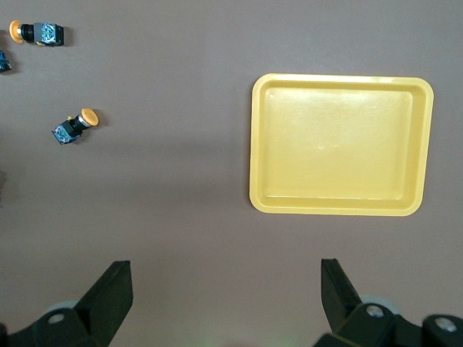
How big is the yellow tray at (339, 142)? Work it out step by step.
Actual size ≈ 33.1 cm
Opposite edges: (251, 142), (427, 147)
Apparent size = √((427 - 251)² + (147 - 142)²) = 176 px
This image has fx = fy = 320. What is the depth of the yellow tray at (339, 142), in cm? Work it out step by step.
Distance = focal length · actual size / apparent size = 320 · 33.1 / 176 = 60.2 cm
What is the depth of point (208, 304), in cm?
68.8
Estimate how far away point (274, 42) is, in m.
0.60
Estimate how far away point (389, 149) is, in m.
0.63
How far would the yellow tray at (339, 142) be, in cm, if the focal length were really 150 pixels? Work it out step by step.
Distance = focal length · actual size / apparent size = 150 · 33.1 / 176 = 28.2 cm
